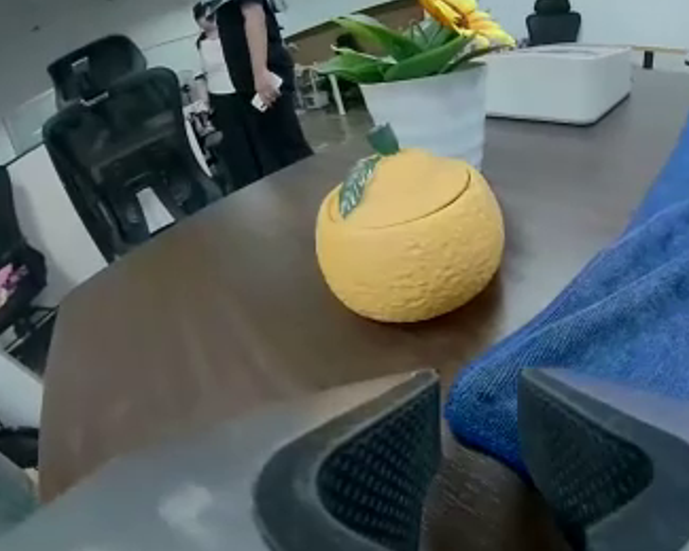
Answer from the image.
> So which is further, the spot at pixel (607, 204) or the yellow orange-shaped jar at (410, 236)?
The spot at pixel (607, 204) is further.
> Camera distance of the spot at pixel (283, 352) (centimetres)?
I'd say 17.9 centimetres.
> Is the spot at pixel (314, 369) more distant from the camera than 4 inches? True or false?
True.
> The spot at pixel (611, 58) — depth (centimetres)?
25.9 centimetres from the camera.
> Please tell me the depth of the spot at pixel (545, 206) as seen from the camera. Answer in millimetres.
Looks like 193 millimetres.
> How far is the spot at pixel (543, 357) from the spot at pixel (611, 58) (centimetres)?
43.9 centimetres
